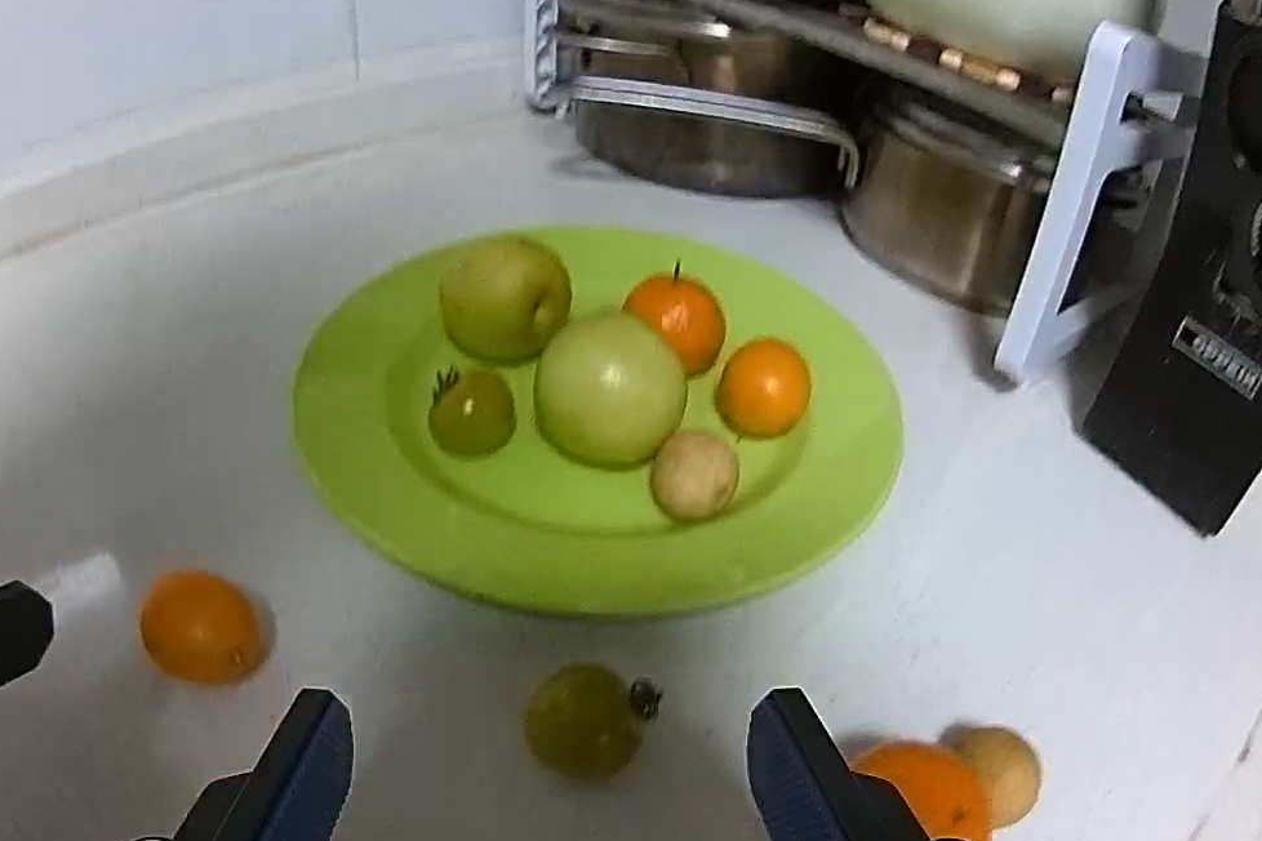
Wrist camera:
Which is horizontally closer to the image's left edge, the green tomato at (585, 720) or the smooth orange citrus fruit at (942, 791)?
Answer:
The green tomato
If the wrist rolled 180 degrees so the camera is upside down, would the smooth orange citrus fruit at (942, 791) show up to the right or left of the green tomato at (585, 720)?
Answer:
Left
